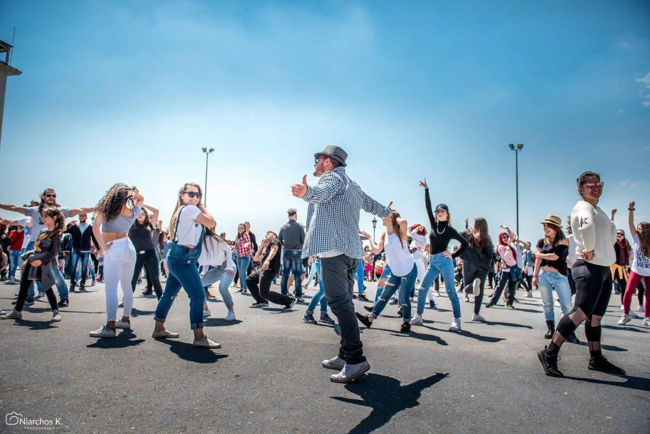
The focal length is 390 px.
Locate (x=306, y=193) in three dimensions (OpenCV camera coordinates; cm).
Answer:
(-17, -21, 361)

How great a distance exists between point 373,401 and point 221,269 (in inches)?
195

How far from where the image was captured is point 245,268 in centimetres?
1239

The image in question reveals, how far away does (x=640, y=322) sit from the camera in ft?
26.8

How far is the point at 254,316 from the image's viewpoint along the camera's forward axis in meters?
7.69

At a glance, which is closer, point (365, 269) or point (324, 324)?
point (324, 324)

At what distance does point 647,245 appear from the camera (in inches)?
299

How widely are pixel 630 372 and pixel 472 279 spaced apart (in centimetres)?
420

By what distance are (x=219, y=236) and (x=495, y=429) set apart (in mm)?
5325

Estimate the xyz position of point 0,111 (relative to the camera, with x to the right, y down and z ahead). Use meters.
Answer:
(-26.17, -8.49, 31.78)

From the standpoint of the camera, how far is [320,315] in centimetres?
720

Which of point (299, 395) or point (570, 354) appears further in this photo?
point (570, 354)

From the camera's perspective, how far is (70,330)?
5.60 metres

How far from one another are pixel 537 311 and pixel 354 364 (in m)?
8.24

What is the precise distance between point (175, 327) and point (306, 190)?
12.8 feet

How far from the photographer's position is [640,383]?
380cm

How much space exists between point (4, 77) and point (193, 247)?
3908cm

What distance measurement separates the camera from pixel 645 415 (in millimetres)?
2979

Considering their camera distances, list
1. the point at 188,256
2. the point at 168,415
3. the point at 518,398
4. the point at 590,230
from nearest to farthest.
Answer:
the point at 168,415 < the point at 518,398 < the point at 590,230 < the point at 188,256

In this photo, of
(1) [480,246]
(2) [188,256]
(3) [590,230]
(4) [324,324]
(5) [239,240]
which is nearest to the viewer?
(3) [590,230]

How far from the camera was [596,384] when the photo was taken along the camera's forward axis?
3727mm

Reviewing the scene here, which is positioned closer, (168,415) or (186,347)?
(168,415)

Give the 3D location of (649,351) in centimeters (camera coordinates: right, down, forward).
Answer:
(440, 183, 535)
